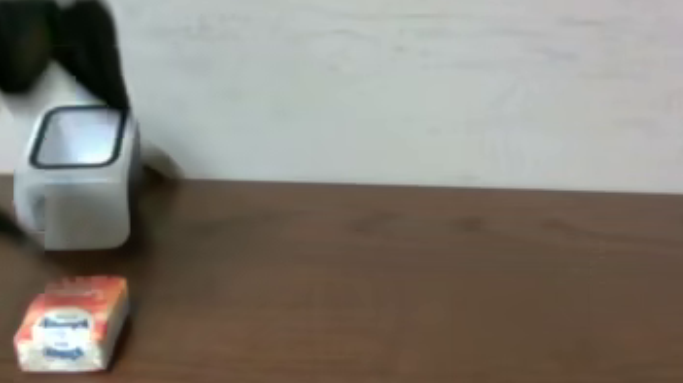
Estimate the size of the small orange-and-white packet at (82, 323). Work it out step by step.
Real span ~ 5.7 cm
Opposite edges: (22, 323), (123, 323)
Apparent span = 123 - 22 = 101 px
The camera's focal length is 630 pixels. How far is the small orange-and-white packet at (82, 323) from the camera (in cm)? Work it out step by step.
Distance from the camera = focal length * real span / apparent span = 630 * 5.7 / 101 = 35.6 cm
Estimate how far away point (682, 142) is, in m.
0.56
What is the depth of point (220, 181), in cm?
62.0
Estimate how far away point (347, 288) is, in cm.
45.3
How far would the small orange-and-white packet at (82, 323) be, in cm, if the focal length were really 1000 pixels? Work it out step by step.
Distance from the camera = focal length * real span / apparent span = 1000 * 5.7 / 101 = 56.4 cm
